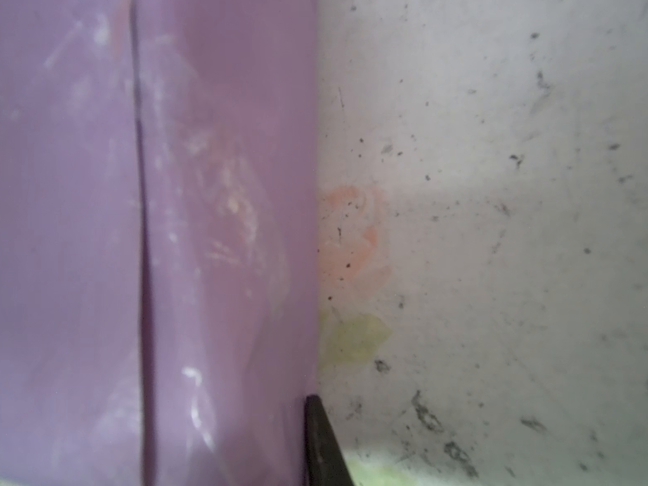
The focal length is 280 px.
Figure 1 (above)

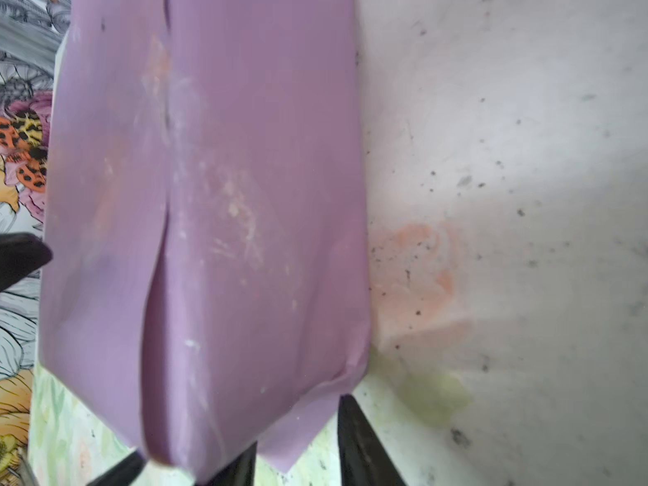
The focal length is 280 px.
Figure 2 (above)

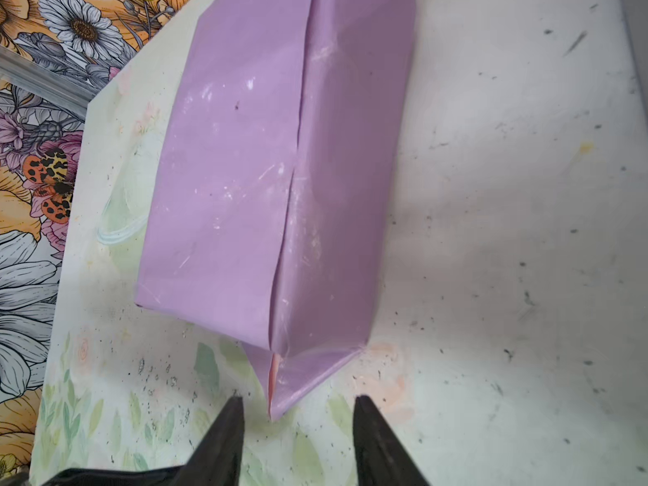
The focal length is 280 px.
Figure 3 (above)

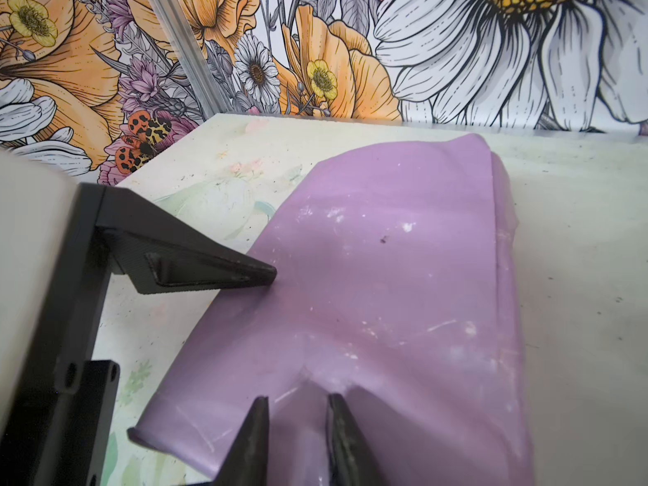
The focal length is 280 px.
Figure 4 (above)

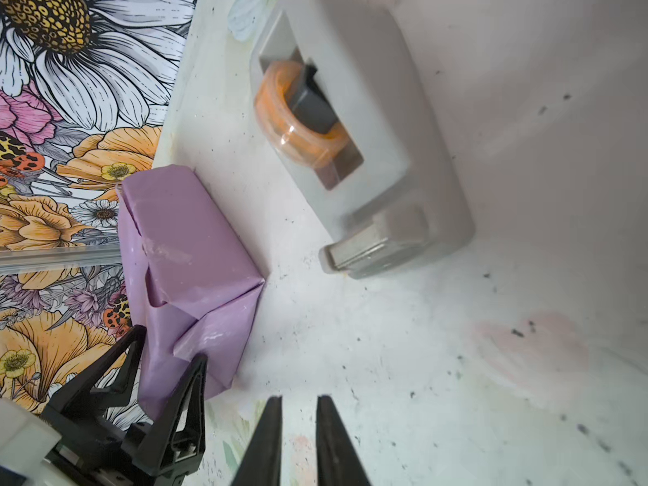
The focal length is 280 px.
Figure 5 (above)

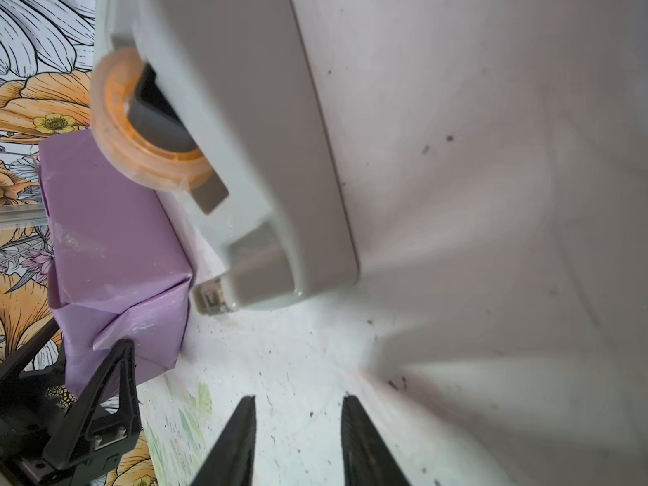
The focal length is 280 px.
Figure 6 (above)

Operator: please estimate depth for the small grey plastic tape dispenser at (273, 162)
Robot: That's 8.1 centimeters.
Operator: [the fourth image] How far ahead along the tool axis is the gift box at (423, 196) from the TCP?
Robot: Approx. 8.6 centimeters.
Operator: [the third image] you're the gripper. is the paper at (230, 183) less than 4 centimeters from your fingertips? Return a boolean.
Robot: false
